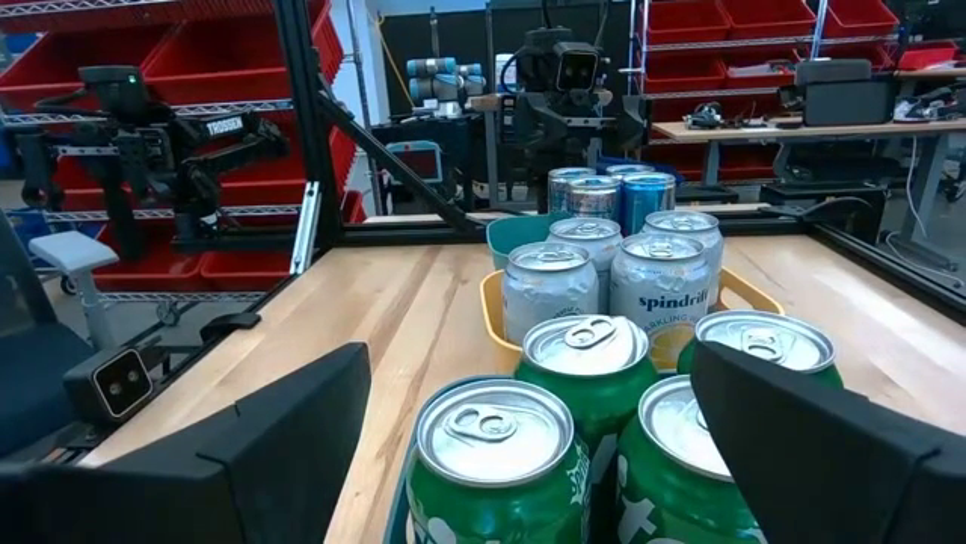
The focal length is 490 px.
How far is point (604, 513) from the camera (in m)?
0.188
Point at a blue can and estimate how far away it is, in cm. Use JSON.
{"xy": [645, 188], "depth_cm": 46.6}
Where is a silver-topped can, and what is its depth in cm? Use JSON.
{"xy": [551, 286], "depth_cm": 30.1}
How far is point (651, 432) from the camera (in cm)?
16.0
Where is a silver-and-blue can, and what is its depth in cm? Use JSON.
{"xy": [595, 189], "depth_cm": 47.7}
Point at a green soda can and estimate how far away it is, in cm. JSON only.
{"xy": [498, 481], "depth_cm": 14.5}
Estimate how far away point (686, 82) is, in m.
3.212
